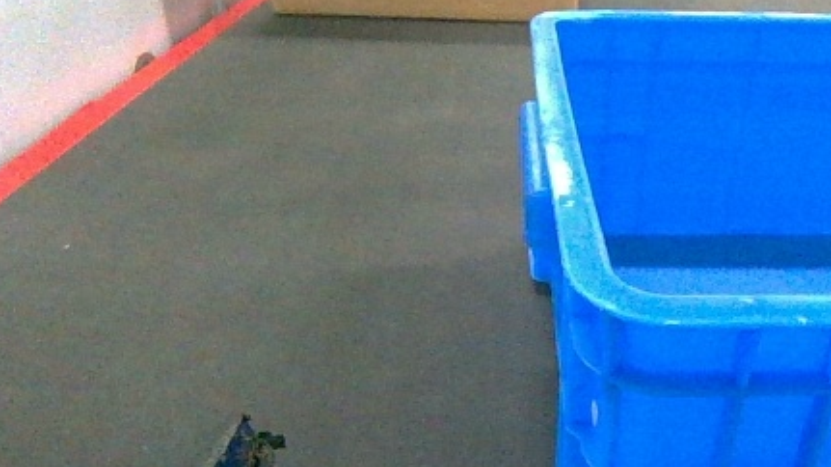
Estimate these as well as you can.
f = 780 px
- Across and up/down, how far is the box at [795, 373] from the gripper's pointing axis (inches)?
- Shift 2.8 inches right and 2.9 inches down.
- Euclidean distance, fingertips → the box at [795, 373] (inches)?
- Looks like 5.9 inches.
